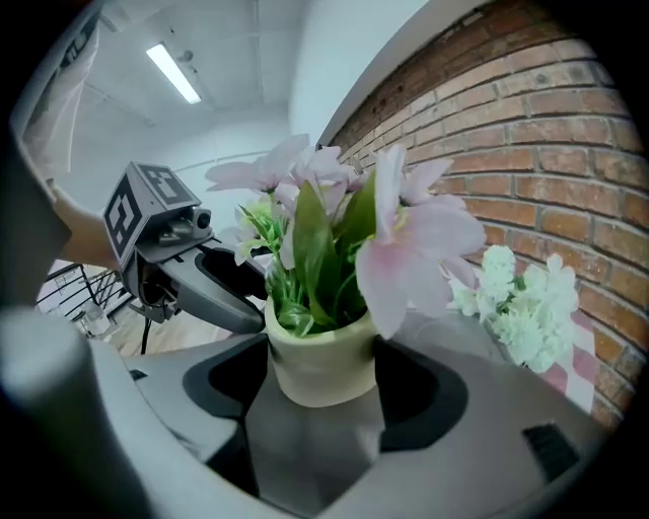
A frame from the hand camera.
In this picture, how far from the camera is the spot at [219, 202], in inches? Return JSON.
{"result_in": 87.0}
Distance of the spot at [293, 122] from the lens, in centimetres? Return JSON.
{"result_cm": 168.2}
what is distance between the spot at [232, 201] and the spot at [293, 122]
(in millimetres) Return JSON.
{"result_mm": 1568}
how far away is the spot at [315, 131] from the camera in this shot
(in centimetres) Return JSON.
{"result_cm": 92.3}
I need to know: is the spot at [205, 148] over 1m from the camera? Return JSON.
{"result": true}
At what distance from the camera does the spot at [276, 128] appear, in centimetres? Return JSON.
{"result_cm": 209.1}
